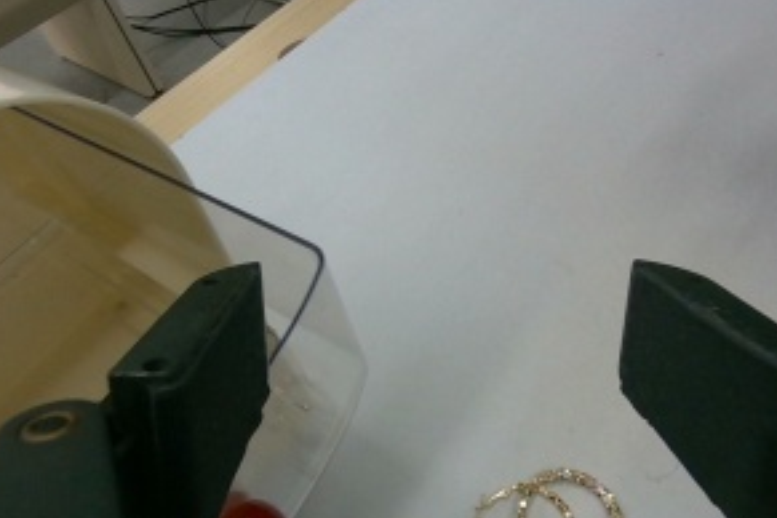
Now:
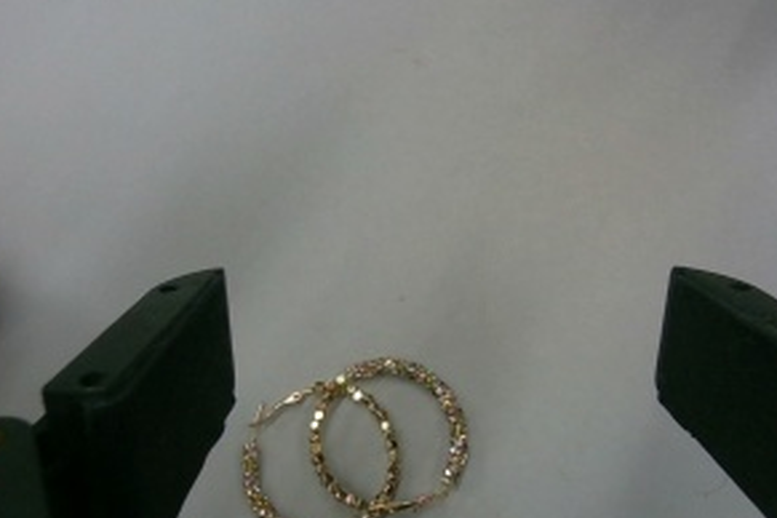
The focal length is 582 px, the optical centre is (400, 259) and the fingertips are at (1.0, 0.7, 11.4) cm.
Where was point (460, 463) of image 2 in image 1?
out of view
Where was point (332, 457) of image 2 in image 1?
out of view
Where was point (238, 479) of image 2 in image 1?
out of view
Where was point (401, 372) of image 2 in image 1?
[576, 478]
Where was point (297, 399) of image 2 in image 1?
[506, 493]
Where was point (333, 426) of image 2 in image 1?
[532, 513]
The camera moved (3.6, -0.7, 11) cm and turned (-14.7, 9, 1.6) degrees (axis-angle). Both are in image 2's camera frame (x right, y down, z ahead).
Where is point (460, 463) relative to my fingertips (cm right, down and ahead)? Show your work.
In image 1: out of view, so can't triangulate
Depth by eye ≈ 15.9 cm
Right of the camera = (x - centre x) · depth / focal length = (460 - 400) · 15.9 / 582 = 1.6 cm
Down from the camera = (y - centre y) · depth / focal length = (463 - 259) · 15.9 / 582 = 5.6 cm
Offset = (right, down, depth) - fingertips = (1.6, 5.6, 15.9) - (1.0, 0.7, 11.4) = (0.6, 4.9, 4.5) cm
Between the fingers? no
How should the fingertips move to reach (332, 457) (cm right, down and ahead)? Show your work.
In image 1: out of view, so can't triangulate
Depth by eye ≈ 16.2 cm
Right of the camera = (x - centre x) · depth / focal length = (332 - 400) · 16.2 / 582 = -1.9 cm
Down from the camera = (y - centre y) · depth / focal length = (457 - 259) · 16.2 / 582 = 5.5 cm
Offset = (right, down, depth) - fingertips = (-1.9, 5.5, 16.2) - (1.0, 0.7, 11.4) = (-2.9, 4.8, 4.8) cm
Between the fingers? no
